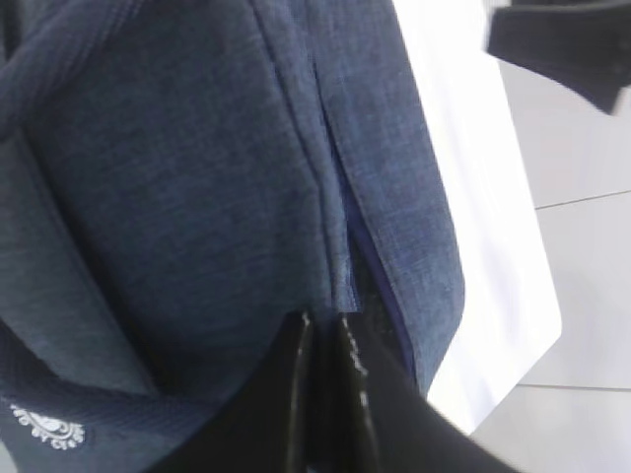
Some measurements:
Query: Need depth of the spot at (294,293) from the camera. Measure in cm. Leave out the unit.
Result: 11.1
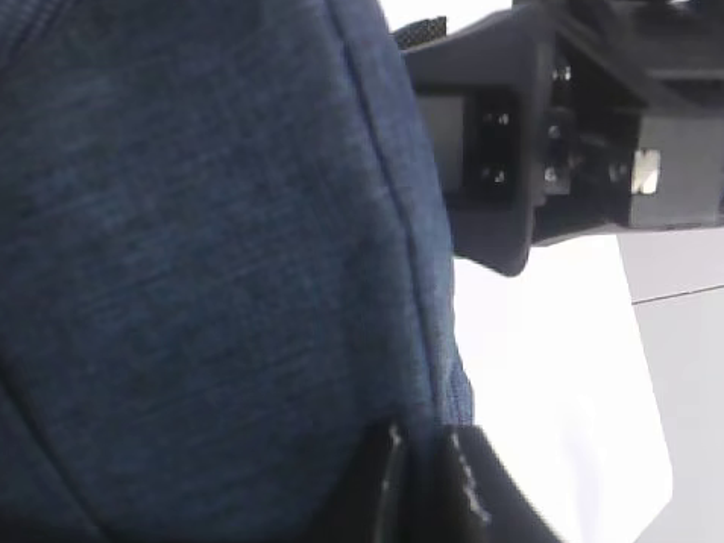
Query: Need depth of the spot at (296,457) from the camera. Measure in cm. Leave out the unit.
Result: 12.0
